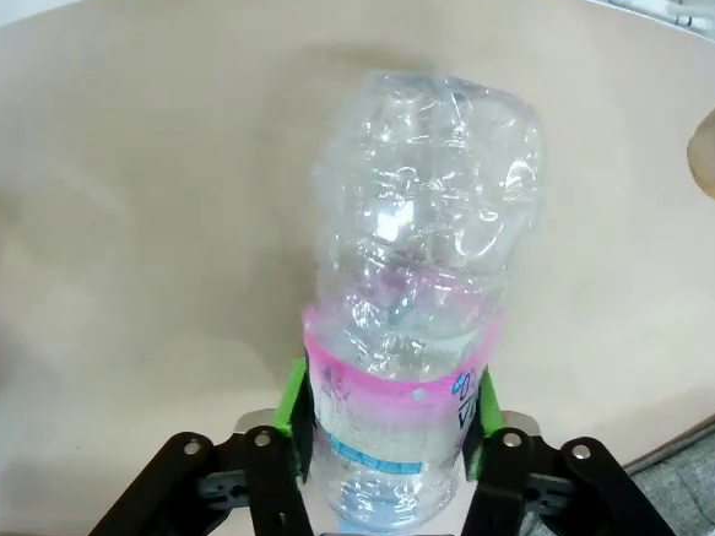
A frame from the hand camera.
* **closer one (the spot at (390, 139), the spot at (275, 293)):** the spot at (390, 139)
* **the spot at (239, 223)–the spot at (347, 409) distance:** 6 cm
* **camera-to-spot at (410, 443) distance:** 11 cm
* **the spot at (644, 406) z-depth:** 22 cm
* **lens-to-spot at (239, 223) distance:** 13 cm
* **the spot at (597, 28) depth estimate:** 12 cm
* **the spot at (347, 409) range from camera:** 11 cm
* **Distance (the spot at (410, 443), the spot at (390, 139)):** 8 cm
